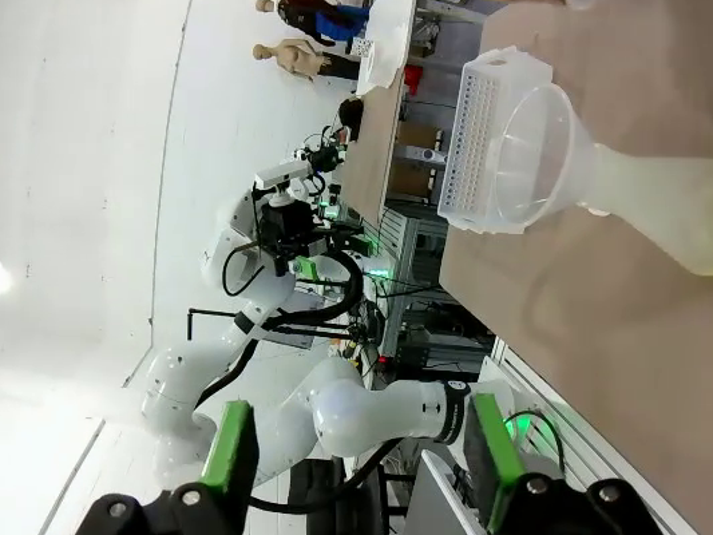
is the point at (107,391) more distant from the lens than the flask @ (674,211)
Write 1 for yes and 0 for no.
1
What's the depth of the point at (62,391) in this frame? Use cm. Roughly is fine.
~337 cm
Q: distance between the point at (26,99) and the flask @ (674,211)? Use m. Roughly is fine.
~4.65 m
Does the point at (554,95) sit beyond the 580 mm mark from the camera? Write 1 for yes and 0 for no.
0
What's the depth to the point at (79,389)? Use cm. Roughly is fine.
~346 cm
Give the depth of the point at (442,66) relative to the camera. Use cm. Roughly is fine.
~261 cm
